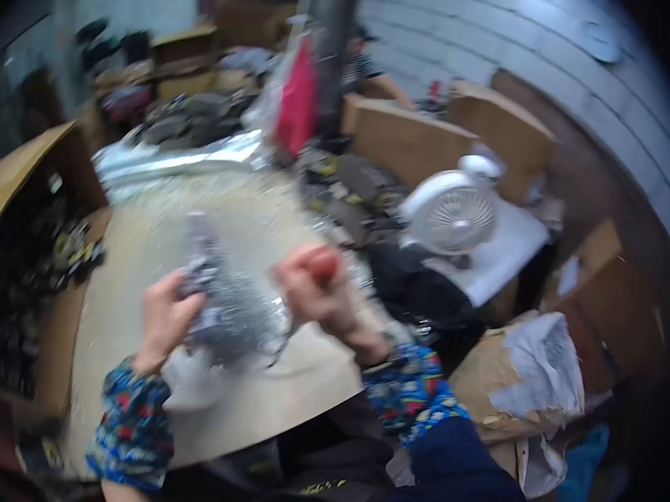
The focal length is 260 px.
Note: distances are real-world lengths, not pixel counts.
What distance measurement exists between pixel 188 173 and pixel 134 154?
1.060ft

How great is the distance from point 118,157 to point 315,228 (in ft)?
2.672

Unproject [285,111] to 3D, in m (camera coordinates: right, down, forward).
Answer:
(-0.120, -0.353, 0.573)

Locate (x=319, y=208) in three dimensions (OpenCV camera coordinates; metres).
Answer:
(-0.040, -0.110, 0.654)

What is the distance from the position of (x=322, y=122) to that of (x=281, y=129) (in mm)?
116

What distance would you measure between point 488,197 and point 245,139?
70.0 cm

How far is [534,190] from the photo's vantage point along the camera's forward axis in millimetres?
908

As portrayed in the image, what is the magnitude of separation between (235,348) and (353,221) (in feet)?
1.187

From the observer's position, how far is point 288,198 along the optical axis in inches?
26.98

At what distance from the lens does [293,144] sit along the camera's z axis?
0.659 m

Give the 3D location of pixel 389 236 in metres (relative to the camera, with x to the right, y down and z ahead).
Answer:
(0.124, -0.033, 0.573)

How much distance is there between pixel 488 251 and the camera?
0.699 m

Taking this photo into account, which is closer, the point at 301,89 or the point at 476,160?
the point at 476,160

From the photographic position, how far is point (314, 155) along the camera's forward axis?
22.82 inches

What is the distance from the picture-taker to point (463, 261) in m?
0.627

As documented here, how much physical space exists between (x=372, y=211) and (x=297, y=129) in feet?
0.951

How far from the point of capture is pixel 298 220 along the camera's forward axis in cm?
62.9

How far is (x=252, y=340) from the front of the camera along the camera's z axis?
415mm

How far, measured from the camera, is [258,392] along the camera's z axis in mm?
381
